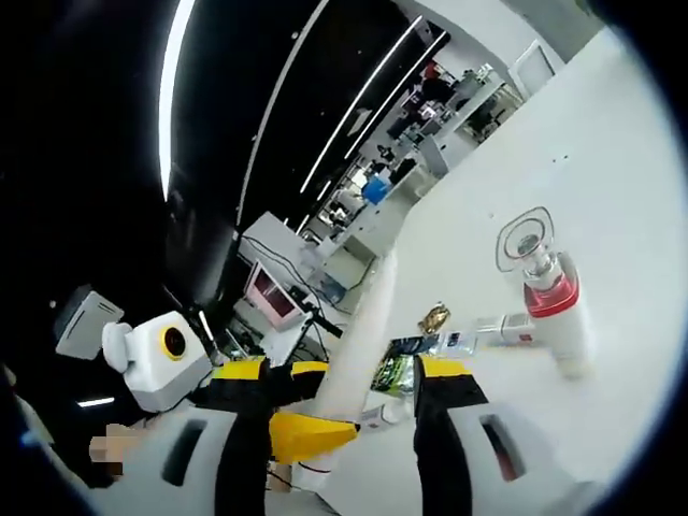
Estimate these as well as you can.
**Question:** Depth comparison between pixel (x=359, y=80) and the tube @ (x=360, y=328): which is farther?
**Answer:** pixel (x=359, y=80)

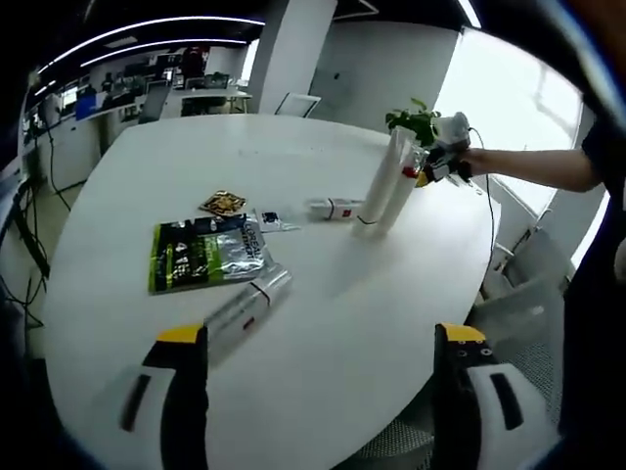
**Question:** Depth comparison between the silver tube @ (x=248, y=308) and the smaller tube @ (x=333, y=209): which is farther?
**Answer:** smaller tube

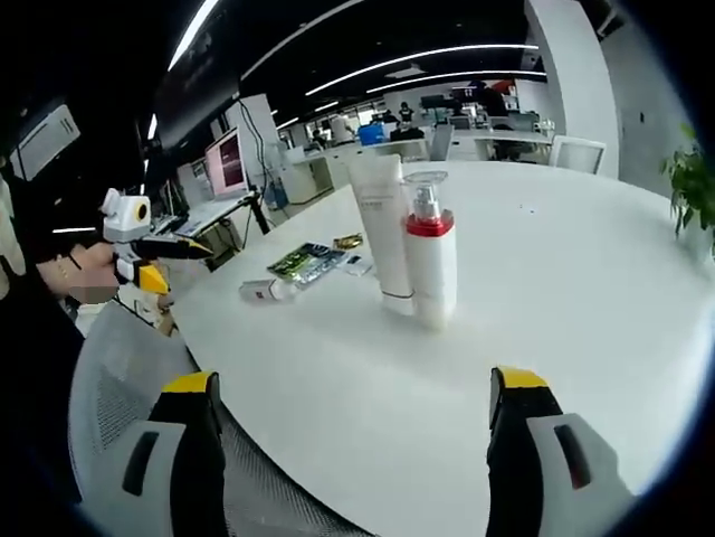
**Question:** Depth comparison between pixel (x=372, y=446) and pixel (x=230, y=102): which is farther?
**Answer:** pixel (x=230, y=102)

